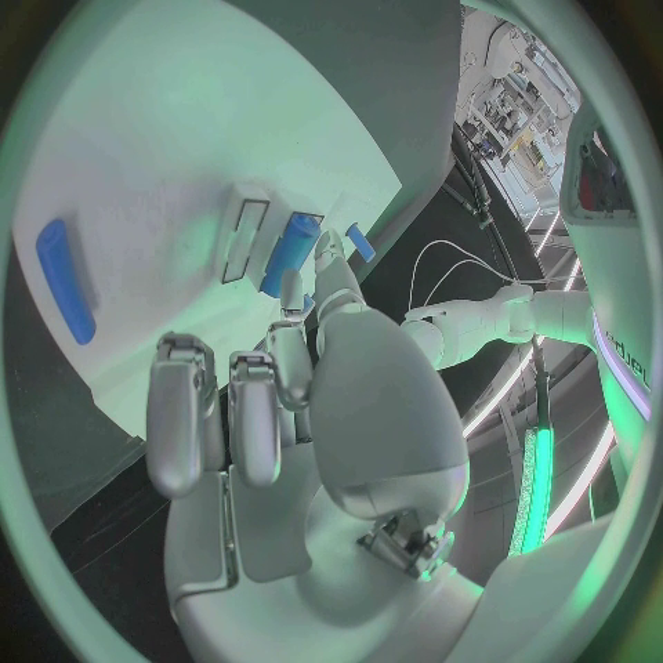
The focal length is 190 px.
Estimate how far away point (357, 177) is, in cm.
16.4
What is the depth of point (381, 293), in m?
0.754
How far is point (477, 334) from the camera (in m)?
0.320
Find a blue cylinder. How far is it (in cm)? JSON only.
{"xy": [303, 231], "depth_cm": 12.1}
